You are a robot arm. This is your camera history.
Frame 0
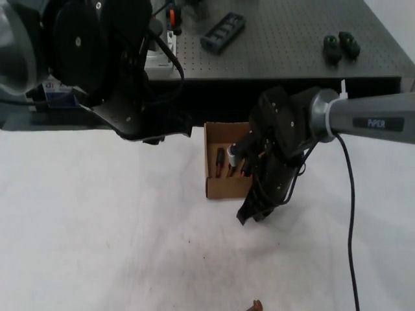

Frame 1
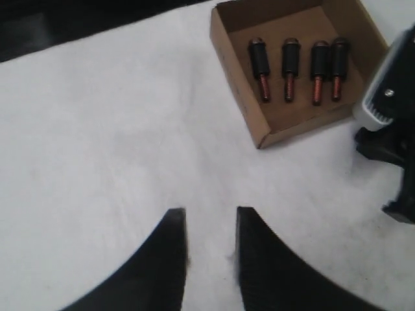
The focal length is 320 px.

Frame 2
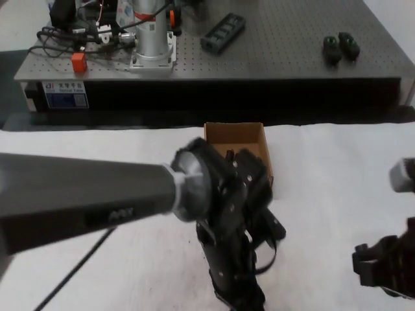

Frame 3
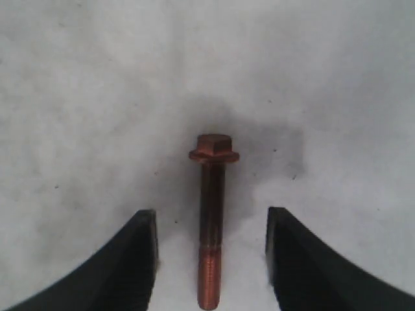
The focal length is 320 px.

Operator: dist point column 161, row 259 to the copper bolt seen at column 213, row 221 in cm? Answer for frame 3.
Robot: about 3.1 centimeters
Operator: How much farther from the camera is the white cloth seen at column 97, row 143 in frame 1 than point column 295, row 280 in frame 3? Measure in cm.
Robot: 22.1 centimeters
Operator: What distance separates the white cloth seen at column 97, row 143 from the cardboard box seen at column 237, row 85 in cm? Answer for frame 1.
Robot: about 14.7 centimeters
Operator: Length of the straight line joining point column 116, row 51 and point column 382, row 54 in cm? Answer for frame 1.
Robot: about 27.4 centimeters
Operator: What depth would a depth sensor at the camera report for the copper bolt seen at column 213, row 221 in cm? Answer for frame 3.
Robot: about 14.3 centimeters
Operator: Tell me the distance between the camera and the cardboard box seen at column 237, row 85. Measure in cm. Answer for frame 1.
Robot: about 32.2 centimeters
